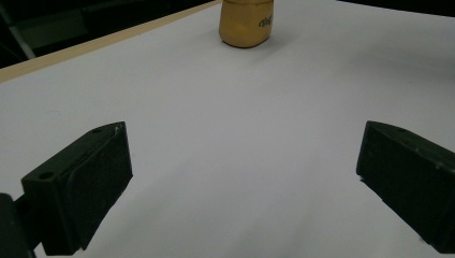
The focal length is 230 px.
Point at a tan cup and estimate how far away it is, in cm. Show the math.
Position in the image: (247, 14)
Edge pixels: (220, 23), (270, 23)
Size in the image = 270 - 220 = 50 px
Physical size: about 7.3 cm
Depth = focal length * physical size / size in the image = 230 * 7.3 / 50 = 33.6 cm
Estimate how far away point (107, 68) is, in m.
0.31
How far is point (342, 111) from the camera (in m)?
0.23
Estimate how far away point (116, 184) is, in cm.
8.2
